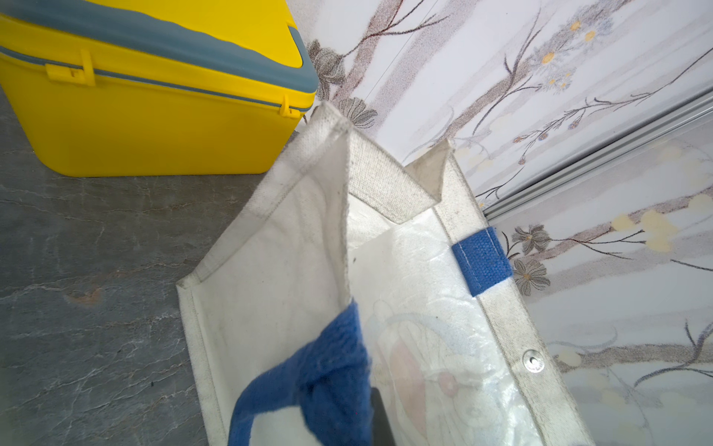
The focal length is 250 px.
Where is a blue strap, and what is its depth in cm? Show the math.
Pixel: (486, 268)
Endpoints: (471, 235), (493, 284)
Apparent size = √((493 - 471)² + (284 - 235)²) = 54 px
True size ≈ 4.0 cm
Distance = focal length · true size / apparent size = 250 · 4.0 / 54 = 18.5 cm
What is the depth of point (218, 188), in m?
0.28
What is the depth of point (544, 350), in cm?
19.1
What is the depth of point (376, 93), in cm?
45.5
